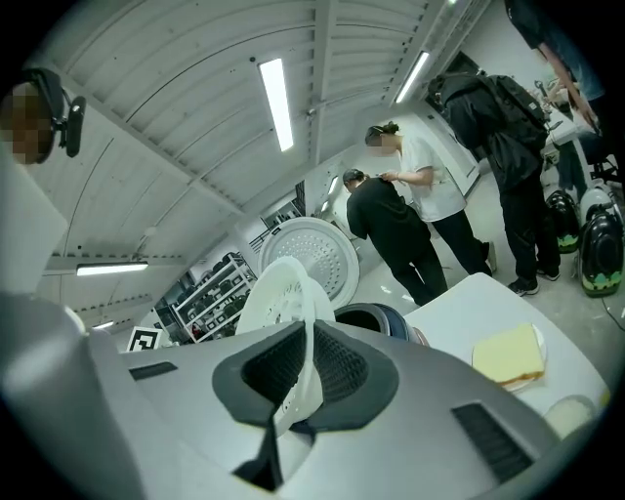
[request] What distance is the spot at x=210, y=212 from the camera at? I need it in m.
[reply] Its depth is about 2.503 m.
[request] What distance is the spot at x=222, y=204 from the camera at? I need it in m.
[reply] Its depth is about 2.323 m.
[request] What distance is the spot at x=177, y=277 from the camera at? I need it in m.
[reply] Its depth is about 3.086 m.
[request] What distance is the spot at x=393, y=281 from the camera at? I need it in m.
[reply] Its depth is about 2.109 m.
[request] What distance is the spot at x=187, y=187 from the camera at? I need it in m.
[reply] Its depth is about 1.608 m.
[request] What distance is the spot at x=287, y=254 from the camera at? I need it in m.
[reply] Its depth is about 0.394 m.
